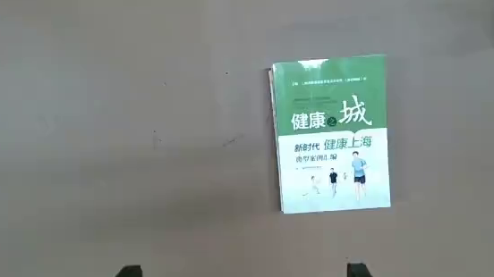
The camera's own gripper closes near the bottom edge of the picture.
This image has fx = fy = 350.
**how far is the hand from the book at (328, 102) at the finger tips
Report lengths in millimeters. Digits only.**
414

